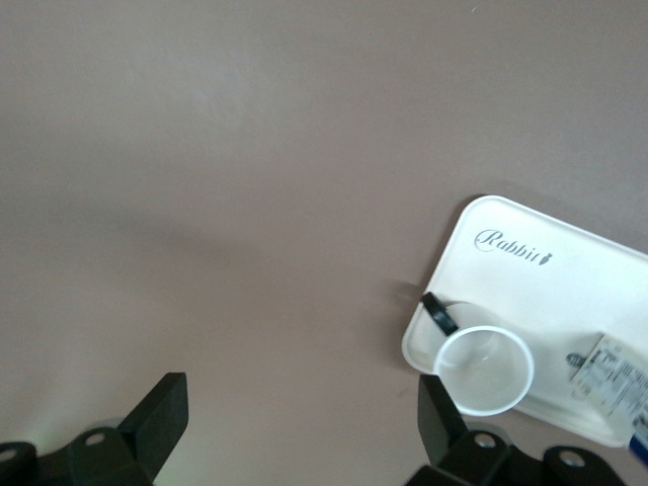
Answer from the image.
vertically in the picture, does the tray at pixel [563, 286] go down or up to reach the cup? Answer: down
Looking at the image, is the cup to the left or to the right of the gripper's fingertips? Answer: right
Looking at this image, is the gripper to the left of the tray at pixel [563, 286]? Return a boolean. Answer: true
